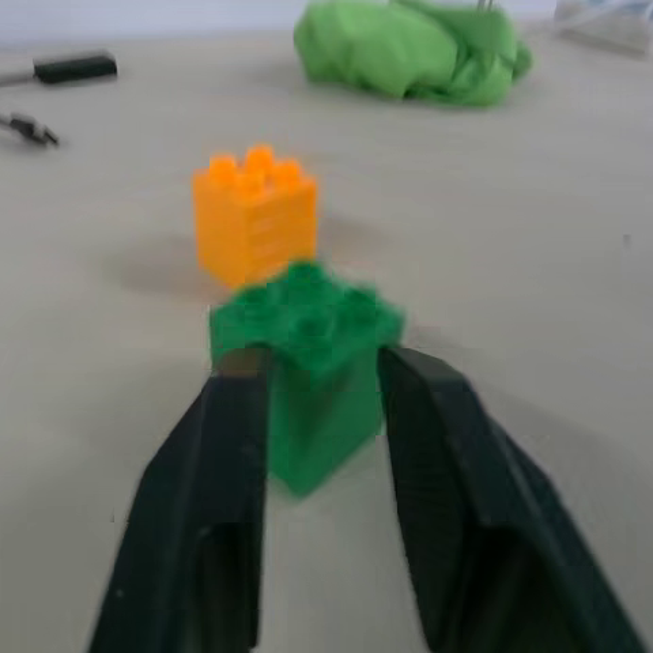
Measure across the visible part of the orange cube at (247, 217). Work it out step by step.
Physical size ≈ 4.3 cm
Endpoints: (195, 222), (316, 212)
Apparent size = √((316 − 195)² + (222 − 212)²) = 121 px
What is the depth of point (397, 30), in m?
0.378
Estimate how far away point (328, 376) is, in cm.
10.6
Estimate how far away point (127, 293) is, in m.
0.195
